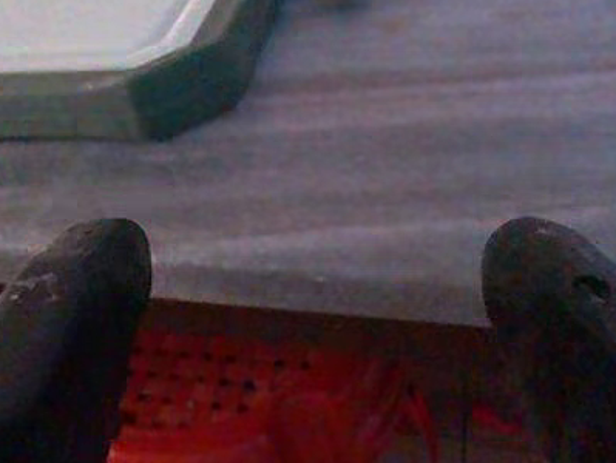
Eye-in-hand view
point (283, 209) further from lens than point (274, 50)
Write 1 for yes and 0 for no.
0
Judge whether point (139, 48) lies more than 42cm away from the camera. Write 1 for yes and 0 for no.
0
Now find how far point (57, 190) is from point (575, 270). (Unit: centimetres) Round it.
approx. 14cm
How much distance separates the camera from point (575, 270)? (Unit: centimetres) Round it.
approx. 8cm
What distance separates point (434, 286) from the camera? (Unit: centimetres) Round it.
approx. 14cm
